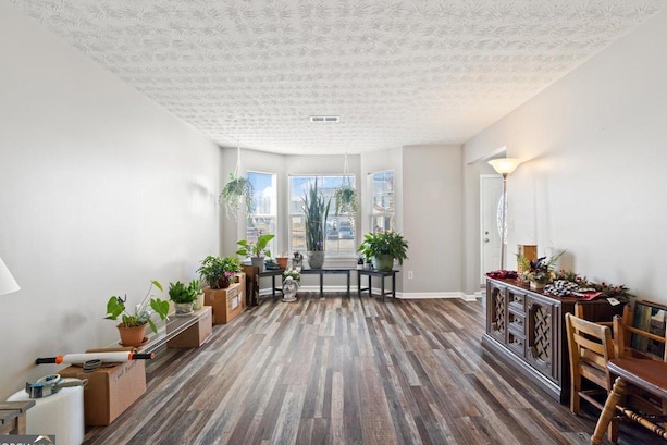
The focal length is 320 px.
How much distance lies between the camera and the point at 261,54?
8.34 ft

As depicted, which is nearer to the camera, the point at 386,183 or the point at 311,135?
the point at 311,135

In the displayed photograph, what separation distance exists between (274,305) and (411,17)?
4308 mm

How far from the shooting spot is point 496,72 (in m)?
2.84

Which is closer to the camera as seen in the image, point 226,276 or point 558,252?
point 558,252

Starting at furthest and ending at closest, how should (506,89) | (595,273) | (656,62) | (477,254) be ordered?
(477,254) > (506,89) > (595,273) > (656,62)

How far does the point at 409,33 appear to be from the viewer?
2.25 meters

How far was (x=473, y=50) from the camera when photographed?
2.47 meters

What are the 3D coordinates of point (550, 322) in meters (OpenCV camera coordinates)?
(1.62, 0.75, 2.41)

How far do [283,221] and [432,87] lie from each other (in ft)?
12.5

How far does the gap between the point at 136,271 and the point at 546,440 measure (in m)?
3.51

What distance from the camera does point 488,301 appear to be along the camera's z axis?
339 cm

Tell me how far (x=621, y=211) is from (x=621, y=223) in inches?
3.4

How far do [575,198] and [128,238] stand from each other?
406cm

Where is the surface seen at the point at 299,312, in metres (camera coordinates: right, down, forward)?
(-0.49, 1.32, 4.69)

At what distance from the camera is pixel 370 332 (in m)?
3.77

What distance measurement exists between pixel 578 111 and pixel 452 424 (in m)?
2.70

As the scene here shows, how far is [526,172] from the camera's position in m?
3.56

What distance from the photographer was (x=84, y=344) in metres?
2.51

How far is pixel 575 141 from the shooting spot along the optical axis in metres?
2.80

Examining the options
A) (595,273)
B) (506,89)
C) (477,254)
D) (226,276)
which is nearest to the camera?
(595,273)

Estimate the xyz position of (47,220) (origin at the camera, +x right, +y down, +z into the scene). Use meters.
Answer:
(-1.94, -0.01, 2.19)

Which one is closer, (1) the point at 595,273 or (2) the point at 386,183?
(1) the point at 595,273
